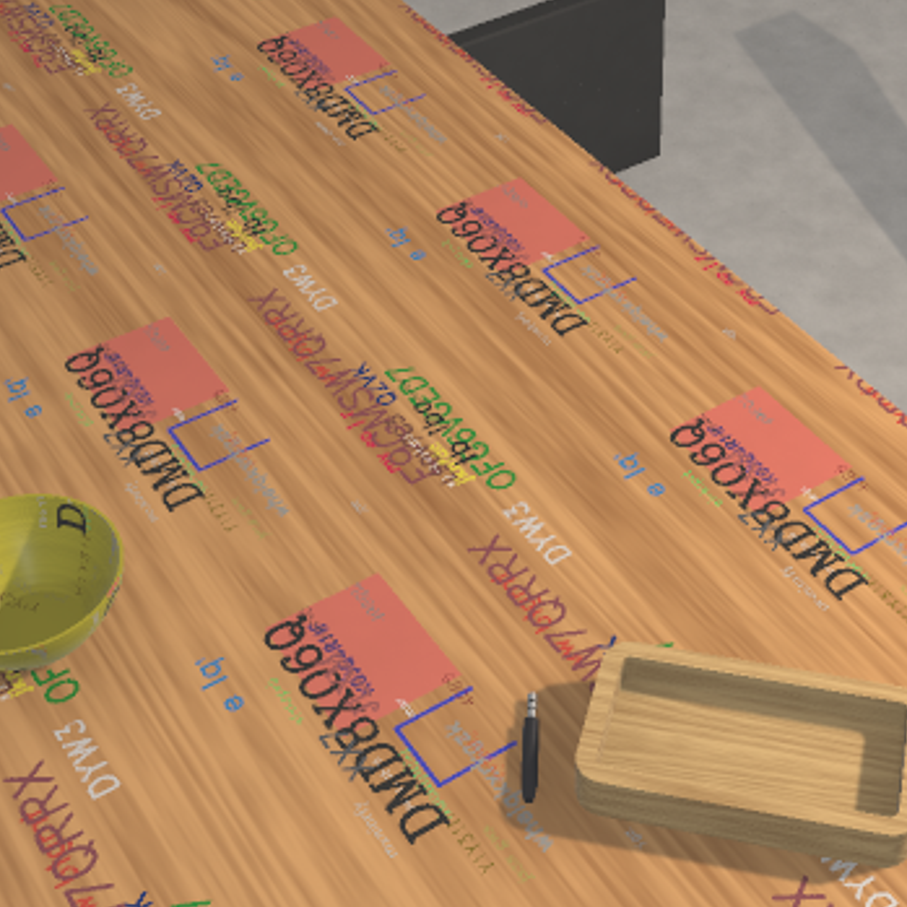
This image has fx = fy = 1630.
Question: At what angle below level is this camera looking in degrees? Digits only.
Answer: 44

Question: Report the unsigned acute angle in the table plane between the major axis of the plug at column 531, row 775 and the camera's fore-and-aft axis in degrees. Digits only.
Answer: 7

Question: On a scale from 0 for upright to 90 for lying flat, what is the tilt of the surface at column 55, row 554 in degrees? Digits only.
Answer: 36

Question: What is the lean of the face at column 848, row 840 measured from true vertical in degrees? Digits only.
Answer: 1

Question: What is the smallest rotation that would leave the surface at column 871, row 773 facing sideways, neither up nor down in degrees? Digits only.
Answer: 90

